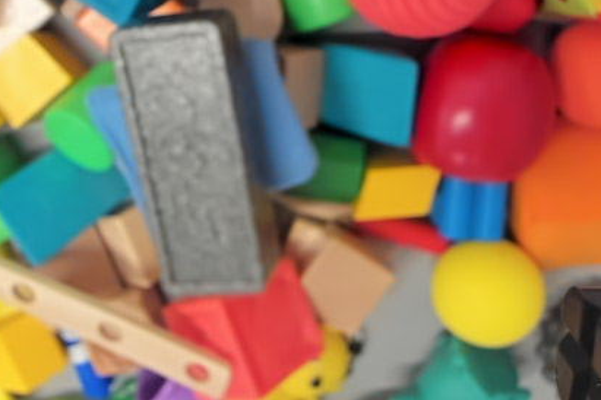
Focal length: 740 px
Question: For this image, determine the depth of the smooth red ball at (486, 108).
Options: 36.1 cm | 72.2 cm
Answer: 36.1 cm

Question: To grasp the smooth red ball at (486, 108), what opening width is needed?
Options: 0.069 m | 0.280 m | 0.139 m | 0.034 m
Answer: 0.069 m

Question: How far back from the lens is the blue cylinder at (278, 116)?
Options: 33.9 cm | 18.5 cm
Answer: 33.9 cm

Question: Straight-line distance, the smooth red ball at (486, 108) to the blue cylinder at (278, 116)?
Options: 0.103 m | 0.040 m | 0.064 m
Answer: 0.103 m

